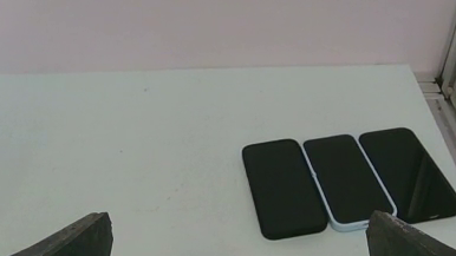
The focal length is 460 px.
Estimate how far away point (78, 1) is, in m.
0.683
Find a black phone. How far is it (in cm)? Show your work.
Pixel: (290, 209)
Edge pixels: (252, 196), (314, 181)
Size in pixels = √((314 − 252)² + (196 − 181)²) = 64 px
Real size ≈ 7.6 cm
Depth = focal length × real size ÷ size in pixels = 460 × 7.6 ÷ 64 = 54.6 cm
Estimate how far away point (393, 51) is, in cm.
73.0
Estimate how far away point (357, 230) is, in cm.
50.7
